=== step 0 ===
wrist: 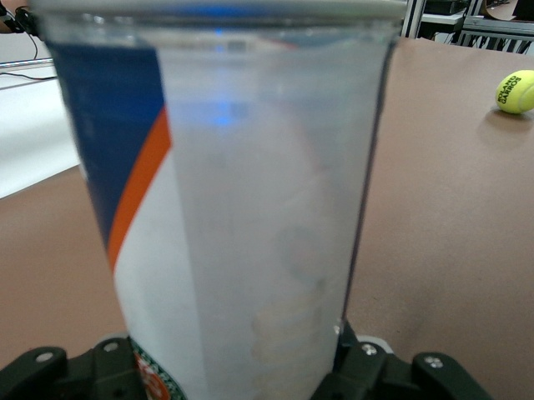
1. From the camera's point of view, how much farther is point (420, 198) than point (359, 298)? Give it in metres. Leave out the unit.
0.102
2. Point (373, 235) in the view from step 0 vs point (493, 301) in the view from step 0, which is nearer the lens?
point (493, 301) in the view from step 0
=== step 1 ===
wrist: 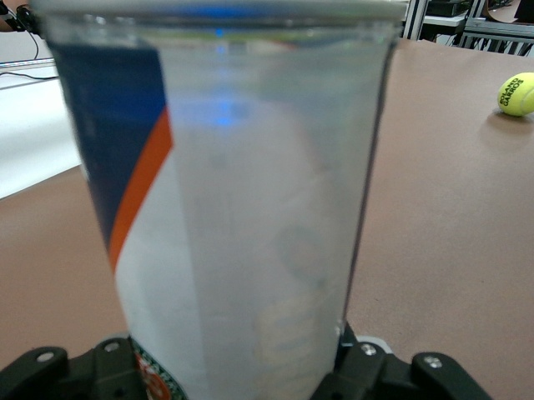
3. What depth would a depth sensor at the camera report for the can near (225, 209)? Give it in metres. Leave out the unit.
0.068
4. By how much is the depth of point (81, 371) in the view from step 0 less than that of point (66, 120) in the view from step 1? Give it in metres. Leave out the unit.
0.453
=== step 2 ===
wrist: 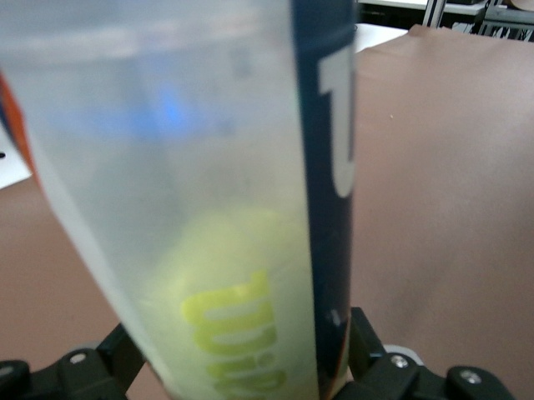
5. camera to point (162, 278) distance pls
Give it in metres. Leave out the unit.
0.083
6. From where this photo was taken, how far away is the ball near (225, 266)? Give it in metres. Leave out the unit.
0.080
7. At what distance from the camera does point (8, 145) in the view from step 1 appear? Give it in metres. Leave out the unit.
0.475
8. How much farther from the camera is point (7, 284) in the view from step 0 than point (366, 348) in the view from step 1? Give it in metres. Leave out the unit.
0.169
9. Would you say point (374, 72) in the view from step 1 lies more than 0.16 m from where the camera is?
Nope.
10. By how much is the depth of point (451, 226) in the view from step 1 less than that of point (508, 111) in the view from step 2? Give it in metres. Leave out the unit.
0.187
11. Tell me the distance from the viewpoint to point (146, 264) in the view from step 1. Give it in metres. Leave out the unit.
0.077
